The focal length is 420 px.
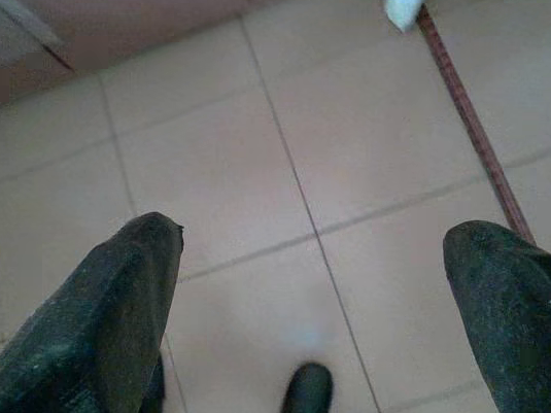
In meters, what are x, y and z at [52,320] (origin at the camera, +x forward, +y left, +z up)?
(0.059, 0.033, -0.017)

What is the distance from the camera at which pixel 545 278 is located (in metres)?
0.069

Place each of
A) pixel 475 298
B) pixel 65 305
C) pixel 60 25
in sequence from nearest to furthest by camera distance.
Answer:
pixel 65 305 < pixel 475 298 < pixel 60 25

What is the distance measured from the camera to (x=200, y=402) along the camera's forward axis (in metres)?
0.661

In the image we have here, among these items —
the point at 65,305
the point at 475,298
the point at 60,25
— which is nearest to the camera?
the point at 65,305

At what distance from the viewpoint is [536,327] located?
0.221 feet

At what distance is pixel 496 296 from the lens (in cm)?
7.8

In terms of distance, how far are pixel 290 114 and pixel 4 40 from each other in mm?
465

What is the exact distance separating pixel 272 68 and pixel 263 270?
0.358 meters

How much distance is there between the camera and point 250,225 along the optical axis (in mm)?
700

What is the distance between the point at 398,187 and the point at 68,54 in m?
0.624

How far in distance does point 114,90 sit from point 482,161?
0.665 m

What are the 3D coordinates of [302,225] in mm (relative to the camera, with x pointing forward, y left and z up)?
(689, -43, -31)

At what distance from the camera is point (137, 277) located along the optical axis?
7.2 centimetres

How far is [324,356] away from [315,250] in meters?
0.168

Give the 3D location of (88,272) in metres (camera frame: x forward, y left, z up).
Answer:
(0.068, 0.031, -0.011)

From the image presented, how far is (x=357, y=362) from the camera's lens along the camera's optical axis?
25.30 inches

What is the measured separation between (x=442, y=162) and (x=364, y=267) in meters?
0.214

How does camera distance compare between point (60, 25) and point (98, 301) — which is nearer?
point (98, 301)

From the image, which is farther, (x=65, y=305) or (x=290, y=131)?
(x=290, y=131)

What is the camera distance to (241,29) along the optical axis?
2.513ft

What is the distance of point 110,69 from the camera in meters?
0.786
